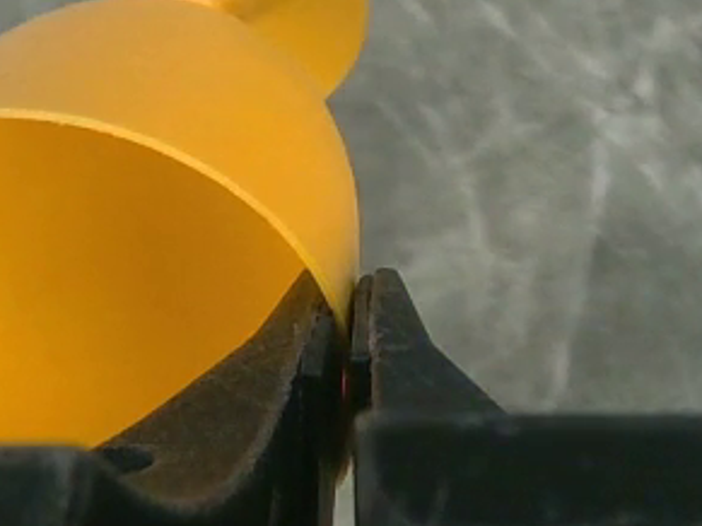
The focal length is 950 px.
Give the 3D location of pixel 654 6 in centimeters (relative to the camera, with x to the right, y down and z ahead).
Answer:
(15.0, -12.6, 45.1)

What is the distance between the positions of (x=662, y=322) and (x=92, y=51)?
1.216 ft

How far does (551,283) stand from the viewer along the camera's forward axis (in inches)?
18.21

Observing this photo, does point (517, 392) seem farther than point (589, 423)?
Yes

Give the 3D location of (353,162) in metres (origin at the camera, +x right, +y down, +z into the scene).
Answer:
(0.002, -0.052, 0.487)

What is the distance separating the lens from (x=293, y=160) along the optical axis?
138 mm

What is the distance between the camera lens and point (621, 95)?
0.454 metres

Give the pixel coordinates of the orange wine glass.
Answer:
(85, 225)

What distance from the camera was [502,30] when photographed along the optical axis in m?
0.469

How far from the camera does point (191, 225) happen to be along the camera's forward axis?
0.191 meters

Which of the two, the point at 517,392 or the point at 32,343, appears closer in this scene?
the point at 32,343

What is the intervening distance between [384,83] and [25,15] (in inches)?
8.43

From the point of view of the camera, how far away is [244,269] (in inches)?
7.49

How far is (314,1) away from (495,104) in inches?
8.99

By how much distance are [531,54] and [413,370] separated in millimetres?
392

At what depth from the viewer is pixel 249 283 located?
0.622ft

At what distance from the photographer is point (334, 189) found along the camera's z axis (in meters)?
0.147

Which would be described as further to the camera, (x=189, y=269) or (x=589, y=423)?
(x=189, y=269)
